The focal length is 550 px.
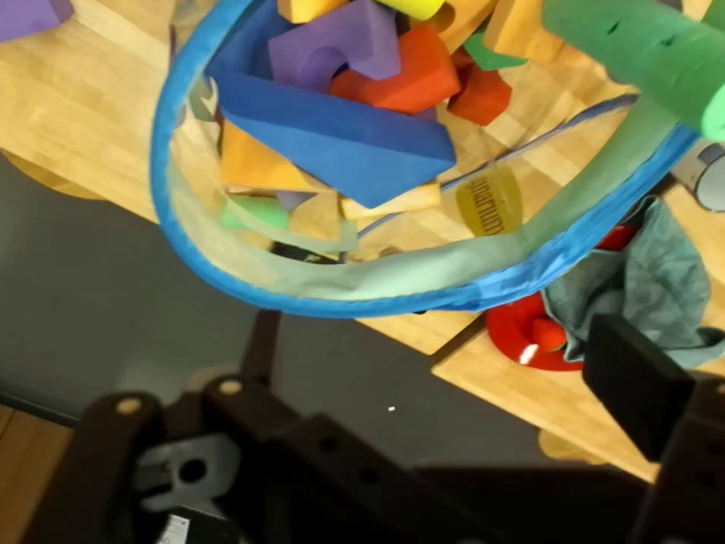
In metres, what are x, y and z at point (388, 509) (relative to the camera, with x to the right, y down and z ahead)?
(0.003, 0.032, 0.075)

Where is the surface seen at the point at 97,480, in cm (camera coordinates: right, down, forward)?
(-4.1, 3.3, 8.5)

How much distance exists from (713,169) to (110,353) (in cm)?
226.3

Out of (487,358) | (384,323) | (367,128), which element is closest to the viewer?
(367,128)

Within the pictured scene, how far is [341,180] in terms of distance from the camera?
37.0cm

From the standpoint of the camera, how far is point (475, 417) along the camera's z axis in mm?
2475

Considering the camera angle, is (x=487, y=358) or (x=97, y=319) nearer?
(x=487, y=358)

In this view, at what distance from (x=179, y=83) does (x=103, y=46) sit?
33.1 centimetres

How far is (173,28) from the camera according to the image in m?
0.331

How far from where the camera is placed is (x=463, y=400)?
7.873ft

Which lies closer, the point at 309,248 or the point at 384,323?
the point at 309,248

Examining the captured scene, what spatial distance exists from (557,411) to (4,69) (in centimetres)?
87.2

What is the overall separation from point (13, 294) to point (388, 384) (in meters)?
1.507

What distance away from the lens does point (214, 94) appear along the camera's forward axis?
0.327 meters

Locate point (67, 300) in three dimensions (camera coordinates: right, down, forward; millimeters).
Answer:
(-1136, 109, 2080)

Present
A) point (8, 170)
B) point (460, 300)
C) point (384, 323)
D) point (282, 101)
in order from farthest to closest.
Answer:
point (8, 170)
point (384, 323)
point (460, 300)
point (282, 101)

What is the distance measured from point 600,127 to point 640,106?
0.305 meters

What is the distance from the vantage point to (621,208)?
13.09 inches

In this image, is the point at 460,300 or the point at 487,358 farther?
the point at 487,358

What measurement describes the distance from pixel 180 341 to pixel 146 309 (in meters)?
0.204

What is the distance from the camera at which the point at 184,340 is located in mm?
2237

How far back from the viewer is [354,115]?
0.353m

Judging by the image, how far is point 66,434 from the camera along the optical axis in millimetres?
2403
